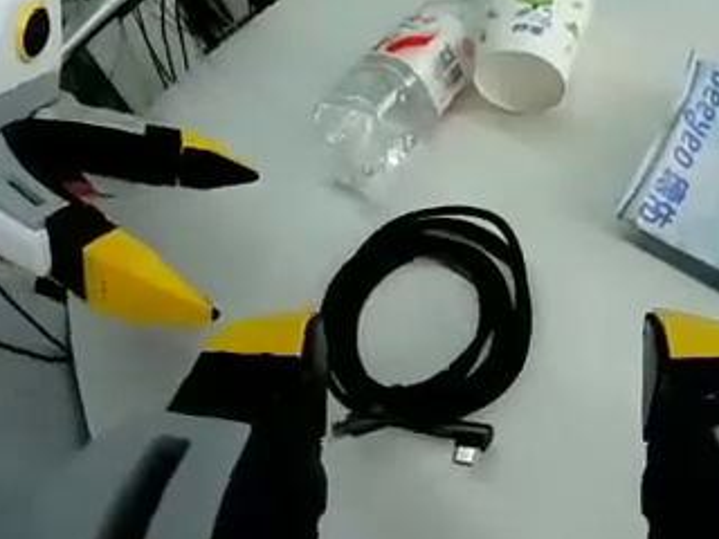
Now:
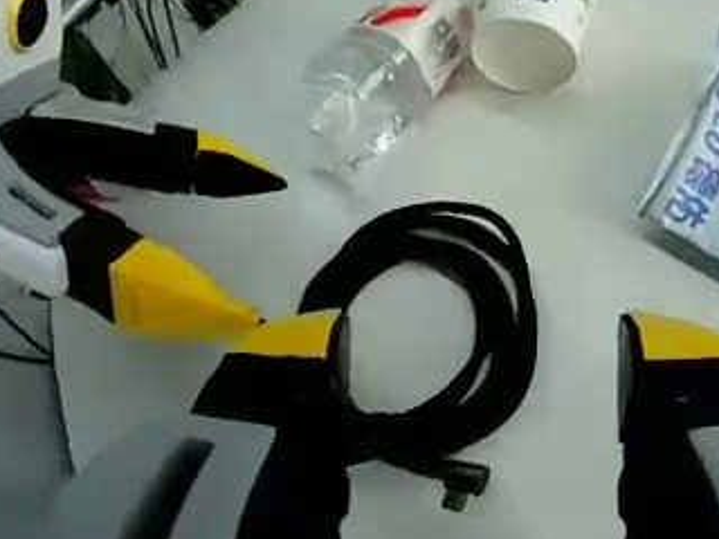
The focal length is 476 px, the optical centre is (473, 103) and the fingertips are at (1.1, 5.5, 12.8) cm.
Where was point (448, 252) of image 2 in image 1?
[455, 250]
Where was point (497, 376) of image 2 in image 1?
[499, 352]
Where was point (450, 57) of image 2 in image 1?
[454, 82]
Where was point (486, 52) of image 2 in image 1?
[487, 79]
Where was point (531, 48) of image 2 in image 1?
[526, 76]
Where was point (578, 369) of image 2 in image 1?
[567, 345]
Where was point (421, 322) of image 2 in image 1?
[431, 308]
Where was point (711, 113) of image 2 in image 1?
[679, 132]
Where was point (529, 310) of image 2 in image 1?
[525, 297]
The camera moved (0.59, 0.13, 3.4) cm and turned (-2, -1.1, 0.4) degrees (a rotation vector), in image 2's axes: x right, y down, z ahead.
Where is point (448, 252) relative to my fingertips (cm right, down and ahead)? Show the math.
Same point in image 1: (455, 250)
Lens distortion: small
Without the rotation = (455, 250) rotated by (2, 1.1, -0.4) degrees = (465, 232)
Disparity in y = 232 - 252 = -20 px
Pixels from centre = 232 - 103 = 129 px
Depth = (focal length × move down - pixels from centre × move ahead) / disparity = (476 × 0.13 - 129 × 3.4) / (-20) = (61.88 - 438.6) / (-20) = -376.72 / (-20) = 18.8 cm
Right of the camera ≈ -1.0 cm
Down from the camera ≈ 6.2 cm
Offset = (right, down, depth) - fingertips = (-1.0, 6.2, 18.8) - (1.1, 5.5, 12.8) = (-2.1, 0.7, 6.0) cm
Would closing now pinch that exact spot? no
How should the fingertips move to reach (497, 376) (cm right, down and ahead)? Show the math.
Same point in image 1: (499, 352)
Lens distortion: too large to triangulate
Estimated depth ≈ 14.0 cm
Right of the camera ≈ 0.8 cm
Down from the camera ≈ 9.1 cm
Offset = (right, down, depth) - fingertips = (0.8, 9.1, 14.0) - (1.1, 5.5, 12.8) = (-0.3, 3.6, 1.2) cm
Would closing now pinch that exact spot? no
